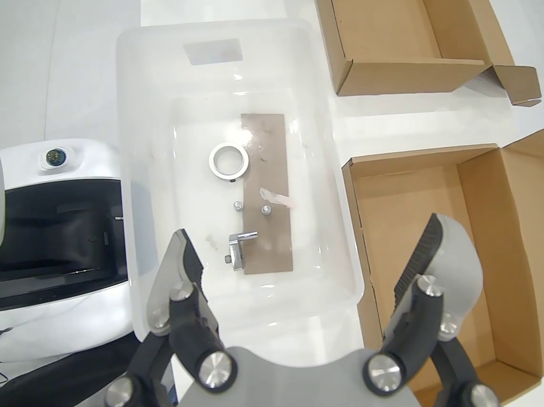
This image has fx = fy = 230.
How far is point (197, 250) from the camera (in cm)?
28.0
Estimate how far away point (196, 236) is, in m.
0.28
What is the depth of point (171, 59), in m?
0.24
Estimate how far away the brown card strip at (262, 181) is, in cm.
31.6
